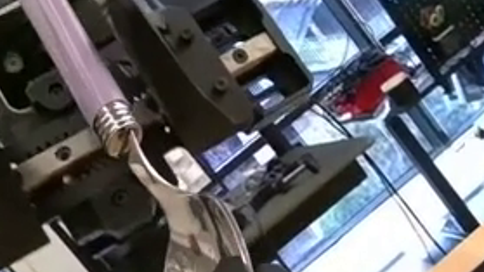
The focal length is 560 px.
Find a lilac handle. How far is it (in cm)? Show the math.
Pixel: (52, 16)
Edges: (40, 39), (76, 18)
Size in the image = √((76 − 40)² + (39 − 18)²) = 42 px
Physical size ≈ 1.1 cm
Depth = focal length × physical size ÷ size in the image = 560 × 1.1 ÷ 42 = 14.7 cm
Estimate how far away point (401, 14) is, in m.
2.127
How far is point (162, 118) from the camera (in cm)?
19.7
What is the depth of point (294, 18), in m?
3.527
